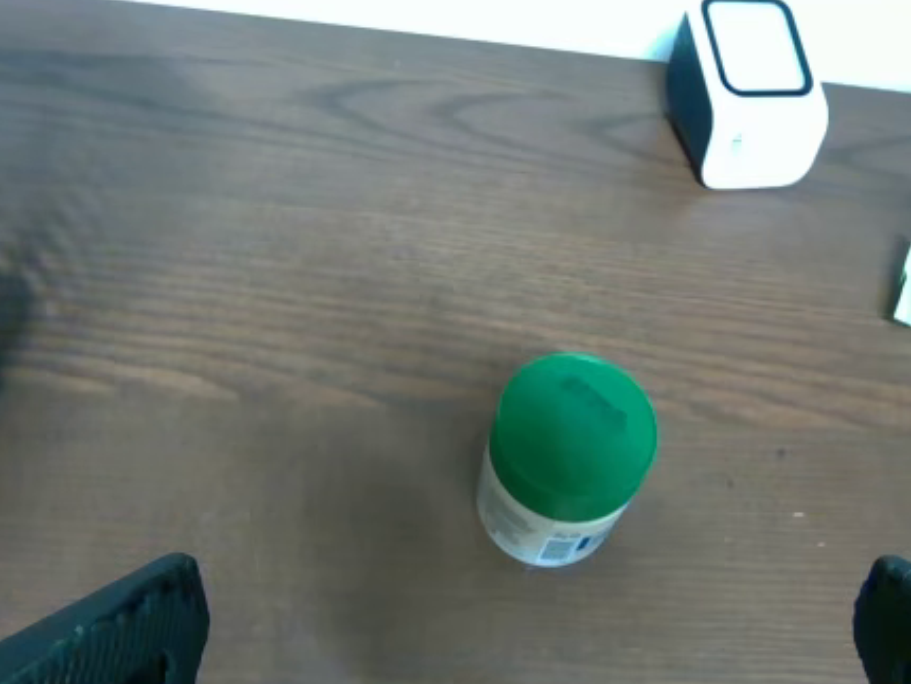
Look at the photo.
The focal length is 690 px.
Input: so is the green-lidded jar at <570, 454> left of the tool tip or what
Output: No.
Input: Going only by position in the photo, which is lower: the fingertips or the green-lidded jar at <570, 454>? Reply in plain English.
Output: In the photo, the fingertips appear lower than the green-lidded jar at <570, 454>.
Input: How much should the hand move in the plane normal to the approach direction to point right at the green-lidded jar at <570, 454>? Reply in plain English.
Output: The in-plane displacement from the gripper axis to the green-lidded jar at <570, 454> amounts to 1.7 centimeters right and 7.9 centimeters down.
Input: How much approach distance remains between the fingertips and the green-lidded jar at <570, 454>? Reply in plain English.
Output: Measured along the approach axis, the fingertips are short of the green-lidded jar at <570, 454> by 15.0 centimeters.
